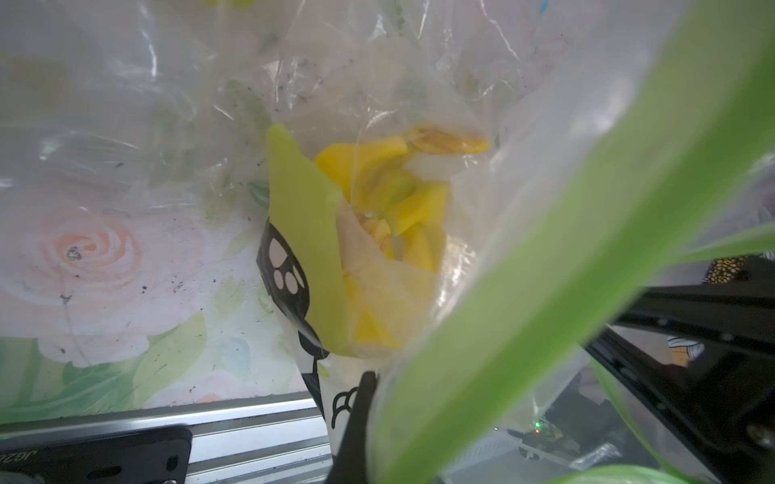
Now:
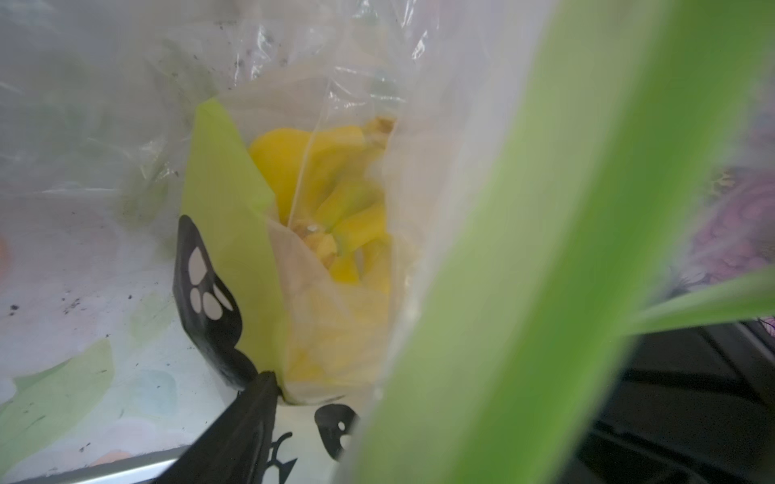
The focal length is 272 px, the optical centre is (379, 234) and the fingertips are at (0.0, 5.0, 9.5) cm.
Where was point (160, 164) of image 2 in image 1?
[225, 178]
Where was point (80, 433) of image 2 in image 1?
[188, 378]
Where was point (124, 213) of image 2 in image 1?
[207, 218]
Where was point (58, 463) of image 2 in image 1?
[176, 398]
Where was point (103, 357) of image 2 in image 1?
[200, 325]
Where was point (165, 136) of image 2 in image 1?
[229, 156]
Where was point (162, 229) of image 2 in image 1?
[233, 228]
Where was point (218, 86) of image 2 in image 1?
[268, 109]
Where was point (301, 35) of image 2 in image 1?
[329, 57]
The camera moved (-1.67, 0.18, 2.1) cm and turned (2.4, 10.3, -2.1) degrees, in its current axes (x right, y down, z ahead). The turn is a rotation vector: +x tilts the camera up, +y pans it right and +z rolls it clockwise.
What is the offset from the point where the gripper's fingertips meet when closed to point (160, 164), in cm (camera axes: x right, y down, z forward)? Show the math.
Same point in image 1: (225, 178)
Lens distortion: small
Without the rotation = (225, 178) rotated by (-2.4, -10.3, 2.1) degrees = (156, 176)
Parallax in y = 176 - 164 = 12 px
Pixels from centre = 176 - 234 = -58 px
Depth = (focal length * move down - pixels from centre * move ahead) / parallax = (272 * 0.18 - (-58) * 2.1) / 12 = (48.96 - (-121.8)) / 12 = 170.76 / 12 = 14.2 cm
Right of the camera: about -11.4 cm
Down from the camera: about -3.4 cm
From the fingertips = (right, down, depth) - fingertips = (-11.4, -3.4, 14.2) - (0.0, 5.0, 9.5) = (-11.4, -8.4, 4.7) cm
Would closing now pinch that exact spot? no
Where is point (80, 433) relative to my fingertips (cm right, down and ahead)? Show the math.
Same point in image 1: (188, 378)
Lens distortion: small
Without the rotation = (188, 378) rotated by (-2.4, -10.3, 2.1) degrees = (90, 410)
Parallax in y = 410 - 433 = -23 px
Pixels from centre = 410 - 234 = 176 px
Depth = (focal length * move down - pixels from centre * move ahead) / parallax = (272 * 0.18 - 176 * 2.1) / (-23) = (48.96 - 369.6) / (-23) = -320.64 / (-23) = 13.9 cm
Right of the camera: about -15.3 cm
Down from the camera: about 9.6 cm
From the fingertips = (right, down, depth) - fingertips = (-15.3, 9.6, 13.9) - (0.0, 5.0, 9.5) = (-15.3, 4.6, 4.4) cm
Would closing now pinch that exact spot? no
